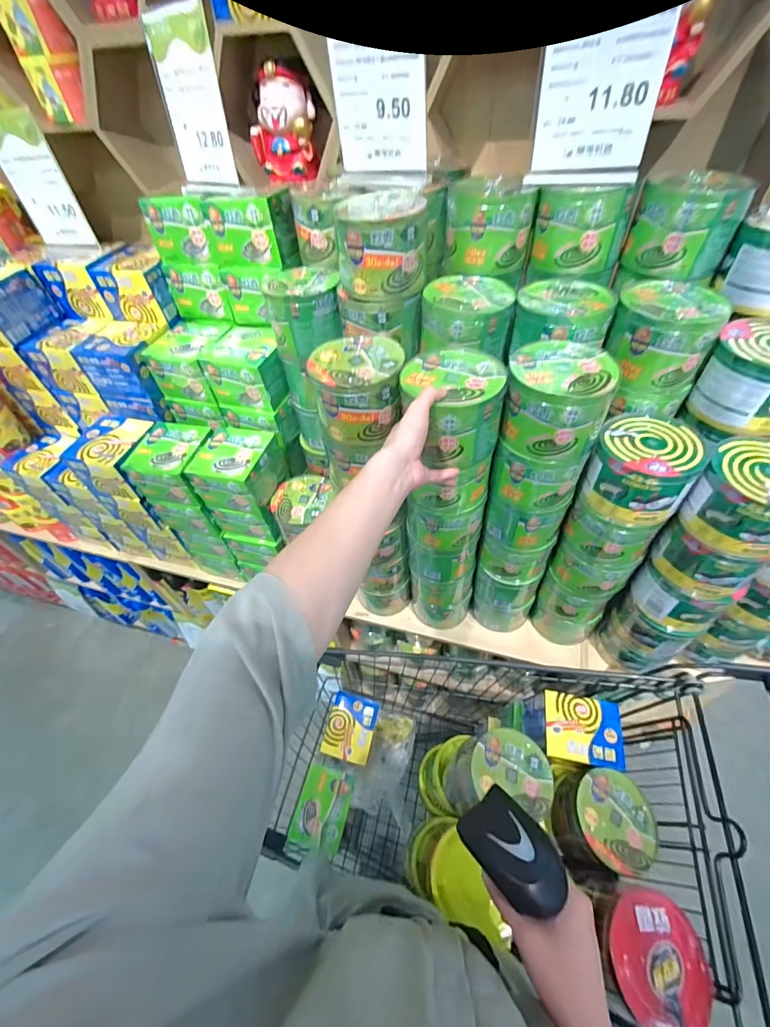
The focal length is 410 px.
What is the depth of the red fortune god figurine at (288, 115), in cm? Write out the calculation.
Edges: (279, 61), (287, 185)
Physical span ≈ 26.0 cm
Apparent span = √((287 - 279)² + (185 - 61)²) = 124 px
Depth = focal length · physical span / apparent span = 410 · 26.0 / 124 = 86.0 cm
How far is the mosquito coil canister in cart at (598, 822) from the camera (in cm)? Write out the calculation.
Edges: (616, 771), (616, 875)
Physical span ≈ 17.8 cm
Apparent span = 875 - 771 = 104 px
Depth = focal length · physical span / apparent span = 410 · 17.8 / 104 = 70.2 cm
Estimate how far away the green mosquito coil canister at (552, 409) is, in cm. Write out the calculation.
Edges: (558, 341), (558, 463)
Physical span ≈ 16.7 cm
Apparent span = 463 - 341 = 122 px
Depth = focal length · physical span / apparent span = 410 · 16.7 / 122 = 56.1 cm
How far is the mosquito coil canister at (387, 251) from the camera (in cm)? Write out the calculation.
Edges: (381, 189), (381, 301)
Physical span ≈ 16.8 cm
Apparent span = 301 - 189 = 112 px
Depth = focal length · physical span / apparent span = 410 · 16.8 / 112 = 61.5 cm
